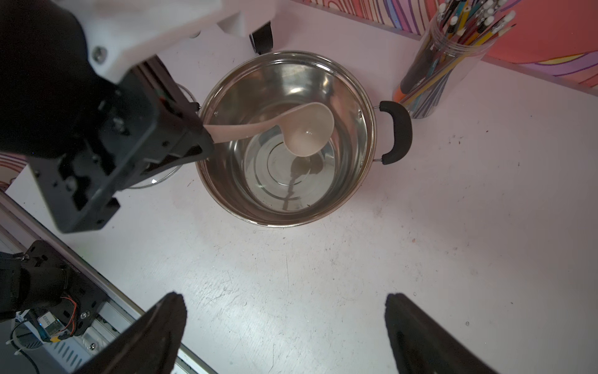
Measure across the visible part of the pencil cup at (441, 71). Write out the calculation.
Real size ≈ 14.2 cm
Opposite edges: (418, 118), (456, 42)
Size in pixels = √((456 − 418)² + (118 − 42)²) = 85 px
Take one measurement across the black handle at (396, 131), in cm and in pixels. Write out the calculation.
Real size ≈ 7.7 cm
Opposite edges: (395, 102), (397, 160)
Size in pixels = √((397 − 395)² + (160 − 102)²) = 58 px
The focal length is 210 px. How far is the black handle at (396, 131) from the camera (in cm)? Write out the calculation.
Depth = focal length × real size / size in pixels = 210 × 7.7 / 58 = 27.9 cm
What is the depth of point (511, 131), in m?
0.386
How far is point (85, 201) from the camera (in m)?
0.089
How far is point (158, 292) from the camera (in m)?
0.380
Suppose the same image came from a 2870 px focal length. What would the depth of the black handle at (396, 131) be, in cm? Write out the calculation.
Depth = focal length × real size / size in pixels = 2870 × 7.7 / 58 = 381.0 cm
